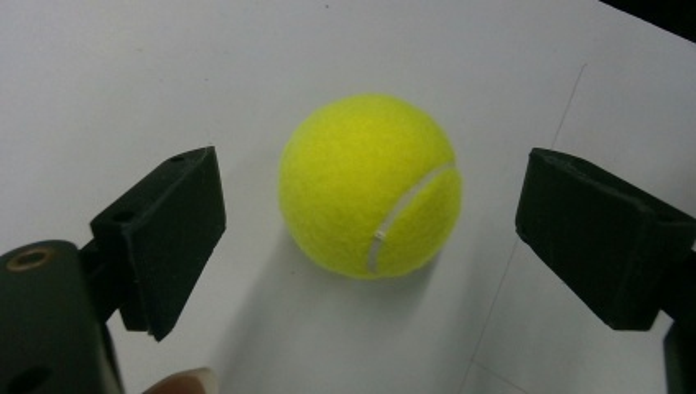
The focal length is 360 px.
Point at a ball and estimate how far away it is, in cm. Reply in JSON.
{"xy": [370, 186], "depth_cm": 10.1}
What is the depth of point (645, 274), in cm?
6.6
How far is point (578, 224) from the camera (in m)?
0.078
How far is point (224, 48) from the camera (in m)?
0.189
